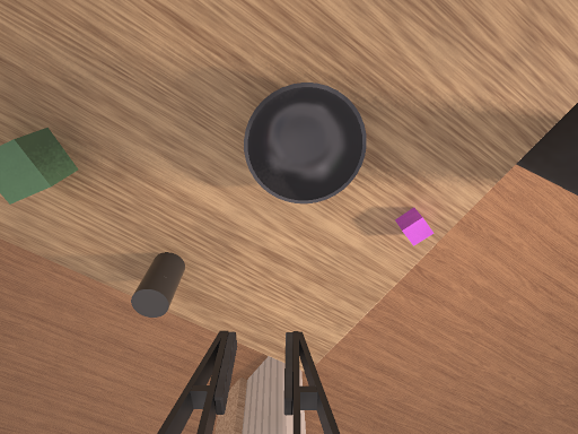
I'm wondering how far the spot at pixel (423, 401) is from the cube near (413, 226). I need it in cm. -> Approximately 182.1 centimetres.
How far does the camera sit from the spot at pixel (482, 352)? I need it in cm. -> Approximately 158.2 centimetres.
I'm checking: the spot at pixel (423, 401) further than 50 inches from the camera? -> Yes.
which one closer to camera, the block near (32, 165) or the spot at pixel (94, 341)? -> The block near (32, 165).
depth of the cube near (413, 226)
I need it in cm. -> Approximately 30.3 centimetres.
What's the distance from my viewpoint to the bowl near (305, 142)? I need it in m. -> Approximately 0.284 metres.
